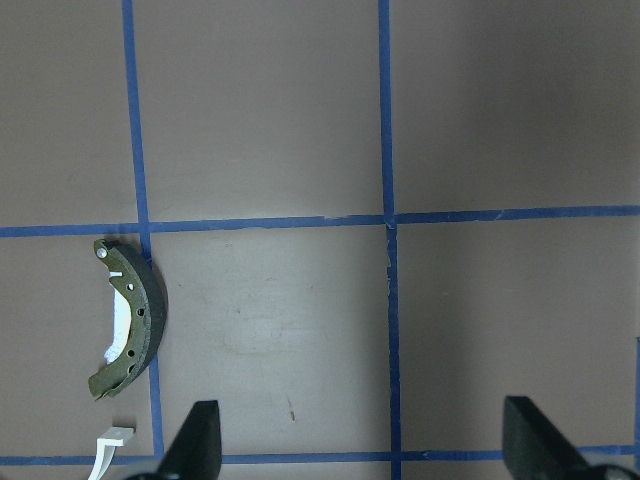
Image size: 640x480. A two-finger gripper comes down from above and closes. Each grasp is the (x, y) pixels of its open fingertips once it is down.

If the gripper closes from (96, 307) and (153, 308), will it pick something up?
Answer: No

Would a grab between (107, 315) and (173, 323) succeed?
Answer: Yes

